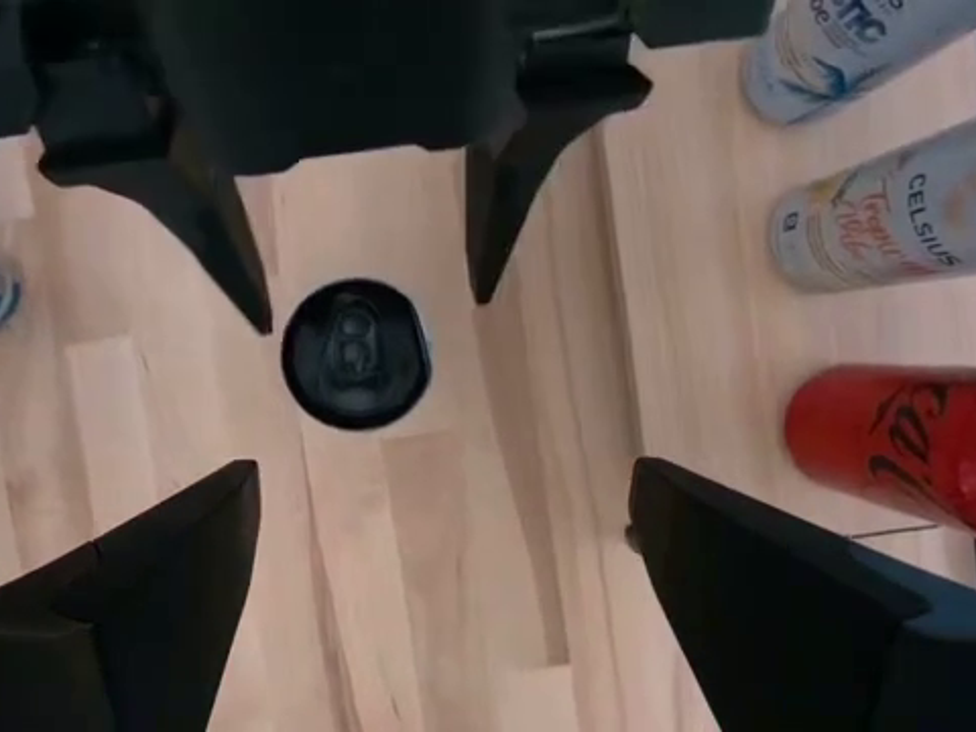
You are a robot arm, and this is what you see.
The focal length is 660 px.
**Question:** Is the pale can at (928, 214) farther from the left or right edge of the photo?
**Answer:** left

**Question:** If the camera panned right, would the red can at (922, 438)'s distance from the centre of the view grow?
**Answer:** no

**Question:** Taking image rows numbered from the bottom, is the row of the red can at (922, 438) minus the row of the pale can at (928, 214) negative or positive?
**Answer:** negative

